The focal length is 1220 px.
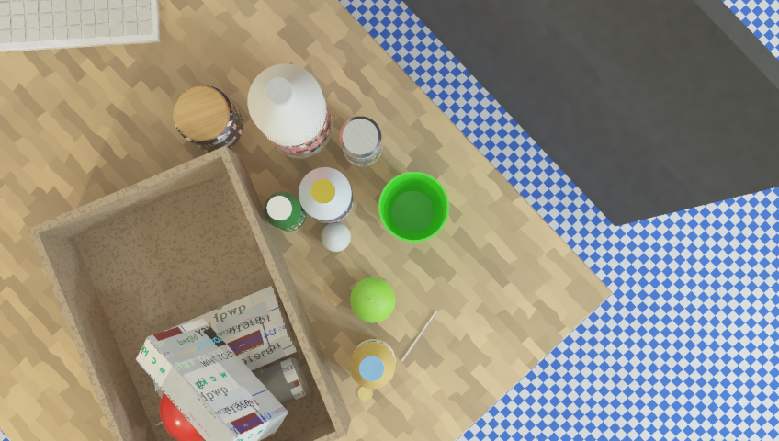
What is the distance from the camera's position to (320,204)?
1.527 metres

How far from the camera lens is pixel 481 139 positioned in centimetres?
245.0

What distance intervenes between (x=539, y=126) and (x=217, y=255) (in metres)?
0.855

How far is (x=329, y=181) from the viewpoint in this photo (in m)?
1.509

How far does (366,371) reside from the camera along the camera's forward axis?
1.469 meters

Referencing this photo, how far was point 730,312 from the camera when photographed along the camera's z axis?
2.431m

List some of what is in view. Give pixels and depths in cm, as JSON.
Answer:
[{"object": "bottle", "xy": [372, 363], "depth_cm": 147.0}]

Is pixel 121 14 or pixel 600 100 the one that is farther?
pixel 600 100

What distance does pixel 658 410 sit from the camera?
95.36 inches

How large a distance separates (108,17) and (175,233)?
0.306 meters

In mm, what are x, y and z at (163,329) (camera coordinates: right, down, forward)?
(-305, 146, 1639)

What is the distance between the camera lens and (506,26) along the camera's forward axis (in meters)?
1.896

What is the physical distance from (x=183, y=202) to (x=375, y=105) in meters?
0.292

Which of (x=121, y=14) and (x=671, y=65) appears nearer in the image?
(x=671, y=65)

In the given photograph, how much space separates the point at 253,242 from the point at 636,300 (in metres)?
1.047

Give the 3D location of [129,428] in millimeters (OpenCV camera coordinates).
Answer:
(-324, 259, 1516)

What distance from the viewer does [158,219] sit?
64.82 inches

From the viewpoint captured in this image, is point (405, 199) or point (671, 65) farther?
point (405, 199)
